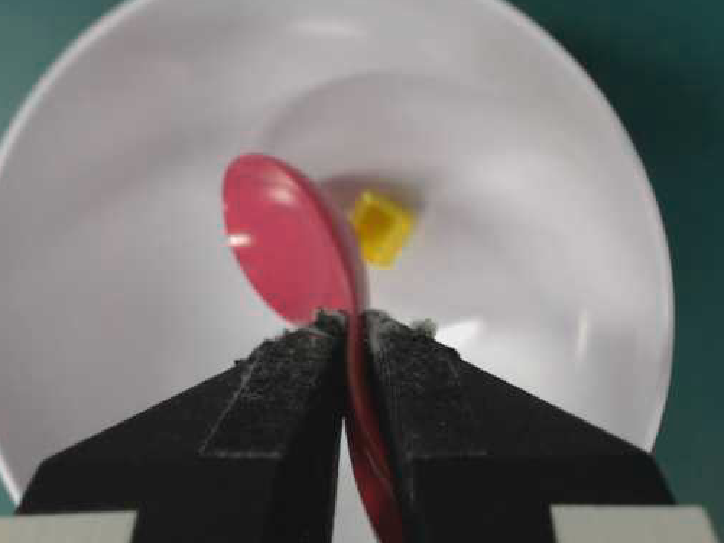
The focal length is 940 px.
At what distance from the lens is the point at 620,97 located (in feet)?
0.83

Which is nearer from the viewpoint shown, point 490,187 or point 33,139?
point 33,139

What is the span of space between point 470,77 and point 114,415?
0.12 metres

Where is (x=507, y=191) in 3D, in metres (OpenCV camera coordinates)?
(0.036, -0.020, 0.233)

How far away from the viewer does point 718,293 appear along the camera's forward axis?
9.71 inches

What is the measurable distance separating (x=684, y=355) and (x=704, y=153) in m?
0.05

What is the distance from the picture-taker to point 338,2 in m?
0.21

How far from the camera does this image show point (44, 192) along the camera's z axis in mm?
217

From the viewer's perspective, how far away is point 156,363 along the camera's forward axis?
0.25 metres

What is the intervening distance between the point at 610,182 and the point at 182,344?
0.12 m

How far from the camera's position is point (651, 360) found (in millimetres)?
187

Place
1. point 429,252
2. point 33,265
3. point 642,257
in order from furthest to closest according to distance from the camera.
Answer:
point 429,252, point 33,265, point 642,257

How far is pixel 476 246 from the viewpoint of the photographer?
0.802ft

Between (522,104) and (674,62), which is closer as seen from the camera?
(522,104)

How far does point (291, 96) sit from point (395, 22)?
41 millimetres

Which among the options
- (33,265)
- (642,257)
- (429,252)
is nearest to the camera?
(642,257)

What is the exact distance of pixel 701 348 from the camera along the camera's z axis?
0.25 meters

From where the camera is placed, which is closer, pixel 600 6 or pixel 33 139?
pixel 33 139

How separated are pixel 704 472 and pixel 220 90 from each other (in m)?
0.16

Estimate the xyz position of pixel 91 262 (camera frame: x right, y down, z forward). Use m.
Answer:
(-0.067, -0.002, 0.234)

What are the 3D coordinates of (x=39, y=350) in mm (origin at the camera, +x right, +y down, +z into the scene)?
(-77, 19, 223)

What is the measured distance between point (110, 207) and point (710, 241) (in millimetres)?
155

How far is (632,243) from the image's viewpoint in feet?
0.63
